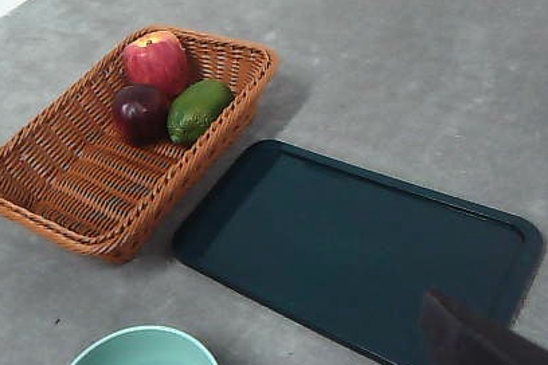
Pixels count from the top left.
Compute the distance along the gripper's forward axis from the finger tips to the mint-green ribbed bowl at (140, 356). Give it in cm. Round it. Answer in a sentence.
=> Projected onto the approach axis, the distance from the fingertips to the mint-green ribbed bowl at (140, 356) comes to 25 centimetres.
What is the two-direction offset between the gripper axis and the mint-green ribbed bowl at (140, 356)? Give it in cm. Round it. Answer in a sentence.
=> The gripper should go 4 centimetres to the left and 21 centimetres down.
